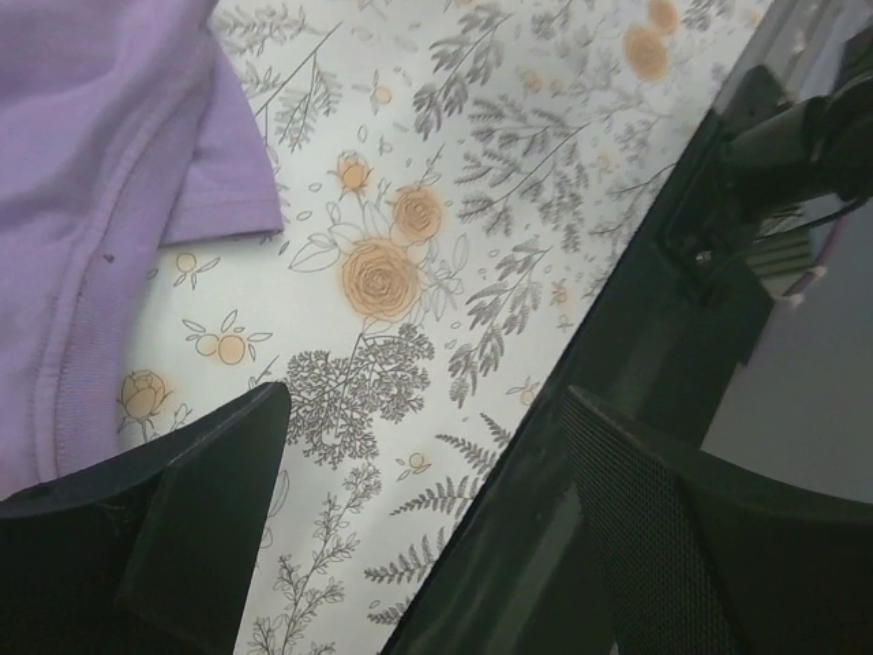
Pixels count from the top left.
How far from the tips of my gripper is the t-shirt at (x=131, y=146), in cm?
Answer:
14.9 centimeters.
